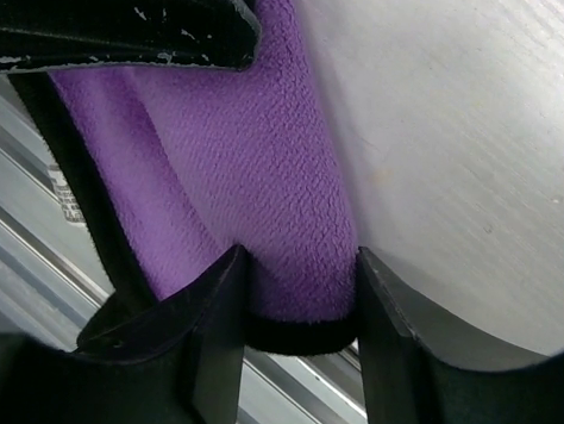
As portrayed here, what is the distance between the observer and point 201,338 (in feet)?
0.27

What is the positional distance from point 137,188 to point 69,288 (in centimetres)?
7.1

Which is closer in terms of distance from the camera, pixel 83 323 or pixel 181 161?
pixel 181 161

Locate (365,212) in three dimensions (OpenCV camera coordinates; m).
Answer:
(0.027, 0.000, 0.147)

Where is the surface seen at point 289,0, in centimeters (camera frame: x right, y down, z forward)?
(0.2, -5.9, 12.9)

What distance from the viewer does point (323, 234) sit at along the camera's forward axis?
13.4 centimetres

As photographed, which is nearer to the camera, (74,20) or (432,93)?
(74,20)

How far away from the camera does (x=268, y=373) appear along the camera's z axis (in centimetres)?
18.2

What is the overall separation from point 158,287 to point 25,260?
72 millimetres

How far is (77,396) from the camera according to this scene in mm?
43

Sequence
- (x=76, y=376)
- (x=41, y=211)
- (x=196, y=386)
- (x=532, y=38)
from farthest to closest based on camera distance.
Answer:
1. (x=41, y=211)
2. (x=532, y=38)
3. (x=196, y=386)
4. (x=76, y=376)

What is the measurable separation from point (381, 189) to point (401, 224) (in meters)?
0.01

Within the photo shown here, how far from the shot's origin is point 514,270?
13.8cm

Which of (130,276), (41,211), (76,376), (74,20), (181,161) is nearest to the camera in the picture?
(76,376)

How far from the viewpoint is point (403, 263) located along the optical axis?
0.490 feet

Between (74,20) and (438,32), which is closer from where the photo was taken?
(74,20)

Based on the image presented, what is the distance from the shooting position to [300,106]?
130 millimetres

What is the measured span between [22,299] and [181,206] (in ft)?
0.35

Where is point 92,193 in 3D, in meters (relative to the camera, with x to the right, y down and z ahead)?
(-0.064, -0.006, 0.161)

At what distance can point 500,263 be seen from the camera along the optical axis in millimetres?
139

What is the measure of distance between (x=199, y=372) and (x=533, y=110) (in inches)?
4.21

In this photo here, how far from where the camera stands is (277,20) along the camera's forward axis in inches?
4.96

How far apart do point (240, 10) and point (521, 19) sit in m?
0.07
